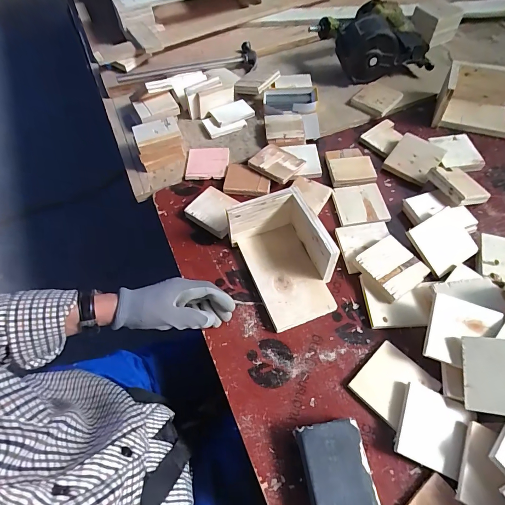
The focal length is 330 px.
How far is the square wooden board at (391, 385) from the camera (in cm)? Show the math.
Opposite edges: (382, 343), (438, 392)
Real span ≈ 10.3 cm
Span in the image = √((438 - 382)² + (392 - 343)²) = 74 px
Distance from the camera = focal length · real span / span in the image = 330 · 10.3 / 74 = 45.9 cm
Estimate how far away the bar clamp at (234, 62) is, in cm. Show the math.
Opposite edges: (119, 82), (252, 48)
Real span ≈ 33.5 cm
Span in the image = √((252 - 119)² + (82 - 48)²) = 137 px
Distance from the camera = focal length · real span / span in the image = 330 · 33.5 / 137 = 80.7 cm
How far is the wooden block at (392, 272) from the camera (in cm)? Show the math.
Opposite edges: (368, 248), (413, 288)
Real span ≈ 9.8 cm
Span in the image = √((413 - 368)² + (288 - 248)²) = 60 px
Distance from the camera = focal length · real span / span in the image = 330 · 9.8 / 60 = 53.9 cm
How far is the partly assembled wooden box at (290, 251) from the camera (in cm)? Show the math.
Opposite edges: (256, 197), (318, 317)
Real span ≈ 21.5 cm
Span in the image = √((318 - 256)² + (317 - 197)²) = 135 px
Distance from the camera = focal length · real span / span in the image = 330 · 21.5 / 135 = 52.6 cm
